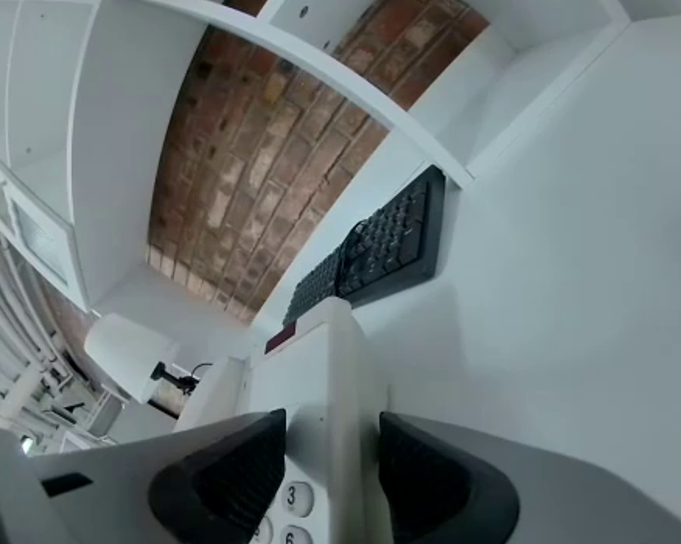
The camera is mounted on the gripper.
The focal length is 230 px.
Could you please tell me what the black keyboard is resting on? The black keyboard is on a white surface.
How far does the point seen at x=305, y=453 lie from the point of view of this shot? 8.5 centimetres
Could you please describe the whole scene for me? A gripper with dark pads is positioned around a white device with round number buttons. Behind it, a black keyboard rests on a white surface, with white shelving and a brick wall nearby. Off to the left there is a white, rounded object that looks like a lampshade, with pipes in the background.
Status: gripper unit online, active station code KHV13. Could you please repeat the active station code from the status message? KHV13
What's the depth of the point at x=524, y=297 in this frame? 11.0 centimetres
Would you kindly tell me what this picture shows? It shows a gripper at a white device with numbered buttons, with a black keyboard, white shelves and a brick wall beyond it.
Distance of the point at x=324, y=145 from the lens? 49.8 centimetres
